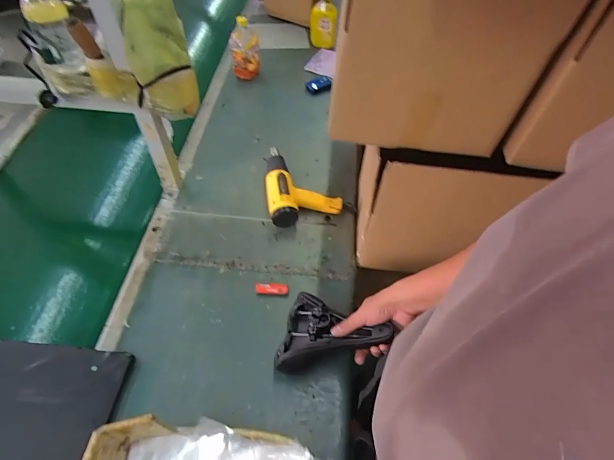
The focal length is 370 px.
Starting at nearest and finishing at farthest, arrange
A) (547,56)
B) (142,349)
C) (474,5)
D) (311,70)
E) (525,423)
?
(525,423), (474,5), (547,56), (142,349), (311,70)

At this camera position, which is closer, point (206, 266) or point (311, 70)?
point (206, 266)

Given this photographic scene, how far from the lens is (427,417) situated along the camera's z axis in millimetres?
315

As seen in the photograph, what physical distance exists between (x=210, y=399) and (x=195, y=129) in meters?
0.823

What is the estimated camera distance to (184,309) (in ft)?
2.736

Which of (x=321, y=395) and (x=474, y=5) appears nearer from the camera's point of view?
(x=474, y=5)

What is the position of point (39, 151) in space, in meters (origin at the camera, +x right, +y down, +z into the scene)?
(-0.847, -0.251, 1.161)

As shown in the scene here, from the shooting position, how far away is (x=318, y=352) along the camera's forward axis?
0.677m

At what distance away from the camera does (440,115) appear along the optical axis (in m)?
0.624

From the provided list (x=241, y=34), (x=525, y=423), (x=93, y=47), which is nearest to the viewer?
(x=525, y=423)

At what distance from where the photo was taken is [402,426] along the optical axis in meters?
0.351

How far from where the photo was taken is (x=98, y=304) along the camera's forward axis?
126.4cm

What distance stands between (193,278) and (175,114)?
1.243 feet

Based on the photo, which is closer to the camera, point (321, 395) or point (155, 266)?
point (321, 395)

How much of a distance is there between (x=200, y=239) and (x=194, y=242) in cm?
1.7

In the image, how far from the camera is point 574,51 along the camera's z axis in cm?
49.1

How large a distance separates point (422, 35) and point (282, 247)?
566mm

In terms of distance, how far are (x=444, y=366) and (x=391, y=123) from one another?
451 mm

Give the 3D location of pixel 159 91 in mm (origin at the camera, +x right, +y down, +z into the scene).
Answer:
(-304, -287, 749)

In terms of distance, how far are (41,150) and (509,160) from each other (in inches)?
51.84

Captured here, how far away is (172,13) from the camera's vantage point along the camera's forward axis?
26.90 inches

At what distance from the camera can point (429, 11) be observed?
48.5 centimetres

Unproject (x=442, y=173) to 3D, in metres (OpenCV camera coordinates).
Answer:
(0.243, -0.102, 0.655)
